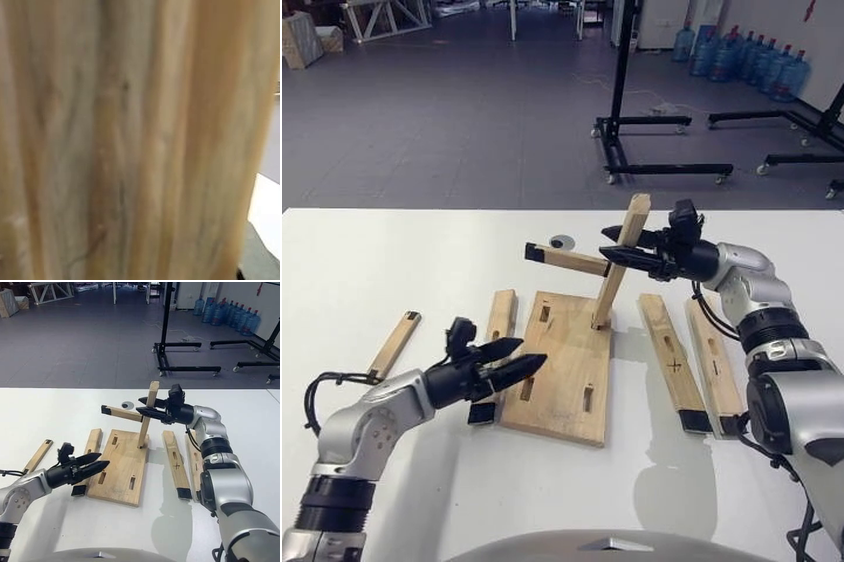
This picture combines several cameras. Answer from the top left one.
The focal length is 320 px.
Query: For this image, determine the depth of pixel (142, 67). [inches]
Result: Roughly 1.8 in.
Query: How far is it from pixel (218, 89) over to pixel (142, 67), in inches?
Result: Roughly 0.5 in.
Query: Quick check: how far is pixel (255, 32) from pixel (85, 87), in inches?
Result: Roughly 1.0 in.
Query: what depth is pixel (85, 87) at
[inches]
Result: Roughly 1.8 in.
Query: Depth of pixel (218, 89) from the viewer, in inches?
Result: Roughly 1.9 in.
Query: Looking at this photo, what's the depth of pixel (255, 32), in inches?
Result: Roughly 1.9 in.
